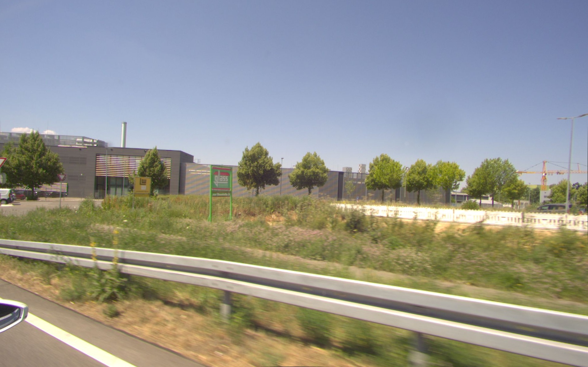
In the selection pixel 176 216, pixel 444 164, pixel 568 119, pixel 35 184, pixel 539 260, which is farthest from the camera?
pixel 444 164

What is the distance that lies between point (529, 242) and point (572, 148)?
28664mm

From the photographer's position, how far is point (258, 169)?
52241 millimetres

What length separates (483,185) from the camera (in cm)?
6618

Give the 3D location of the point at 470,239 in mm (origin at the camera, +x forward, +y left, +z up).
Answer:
(10354, -6063, -1687)

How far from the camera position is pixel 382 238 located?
38.8 feet

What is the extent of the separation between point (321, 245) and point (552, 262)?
7.04m

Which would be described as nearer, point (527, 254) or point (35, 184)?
point (527, 254)

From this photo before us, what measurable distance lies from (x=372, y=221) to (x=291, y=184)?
1804 inches

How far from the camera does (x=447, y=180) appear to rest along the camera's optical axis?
199 ft

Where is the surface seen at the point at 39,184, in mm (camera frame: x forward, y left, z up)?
(46389, 39273, 612)

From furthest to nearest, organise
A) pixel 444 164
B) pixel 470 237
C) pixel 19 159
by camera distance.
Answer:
pixel 444 164 → pixel 19 159 → pixel 470 237

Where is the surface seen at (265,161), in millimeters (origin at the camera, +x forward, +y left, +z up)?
(53307, 5060, 4678)

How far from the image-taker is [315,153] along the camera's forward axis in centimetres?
5841

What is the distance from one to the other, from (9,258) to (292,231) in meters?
8.97

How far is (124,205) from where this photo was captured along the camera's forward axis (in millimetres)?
22234

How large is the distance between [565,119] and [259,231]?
113 feet

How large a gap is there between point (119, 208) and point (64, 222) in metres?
10.0

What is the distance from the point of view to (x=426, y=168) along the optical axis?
6434 cm

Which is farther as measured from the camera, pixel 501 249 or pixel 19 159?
pixel 19 159

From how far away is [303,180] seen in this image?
193 ft

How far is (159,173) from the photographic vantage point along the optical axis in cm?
4978

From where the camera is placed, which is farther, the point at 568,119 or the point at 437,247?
the point at 568,119
